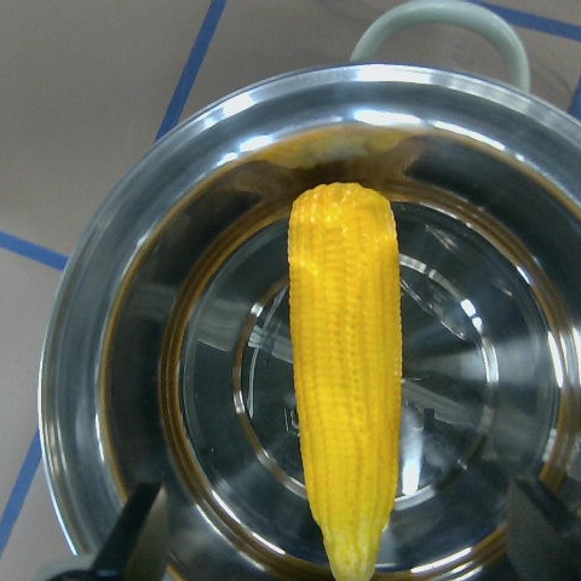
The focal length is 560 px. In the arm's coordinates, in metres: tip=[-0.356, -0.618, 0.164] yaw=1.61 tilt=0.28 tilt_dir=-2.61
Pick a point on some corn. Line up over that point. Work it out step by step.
Corn: pixel (343, 251)
Going straight down, the gripper lands at: (343, 455)
Error right in the picture: about 0.002 m
Error up in the picture: about 0.084 m
Picture right, in the arm's axes = (cos(yaw), sin(yaw)) = (cos(1.61), sin(1.61)) = (-0.039, 0.999)
Picture up, in the arm's axes = (-sin(yaw), cos(yaw)) = (-0.999, -0.039)
Move = error right * picture right + error up * picture up = 0.002 * (-0.039, 0.999) + 0.084 * (-0.999, -0.039) = (-0.084, -0.001) m
Goal = tip + move = (-0.356, -0.618) + (-0.084, -0.001) = (-0.440, -0.619) m
Distance to move = sqrt((-0.084)^2 + (-0.001)^2) = 0.084 m
Lined up before the move (within 0.02 m)? 0.084 >= 0.02, so no
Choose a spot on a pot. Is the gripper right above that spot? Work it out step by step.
Pot: pixel (536, 251)
Going straight down, the gripper lands at: (343, 455)
Error right in the picture: about 0.084 m
Error up in the picture: about 0.084 m
Picture right, in the arm's axes = (cos(yaw), sin(yaw)) = (cos(1.61), sin(1.61)) = (-0.039, 0.999)
Picture up, in the arm's axes = (-sin(yaw), cos(yaw)) = (-0.999, -0.039)
Move = error right * picture right + error up * picture up = 0.084 * (-0.039, 0.999) + 0.084 * (-0.999, -0.039) = (-0.087, 0.081) m
Goal = tip + move = (-0.356, -0.618) + (-0.087, 0.081) = (-0.443, -0.537) m
Distance to move = sqrt((-0.087)^2 + 0.081^2) = 0.119 m
Lined up (within 0.02 m)? 0.119 >= 0.02, so no
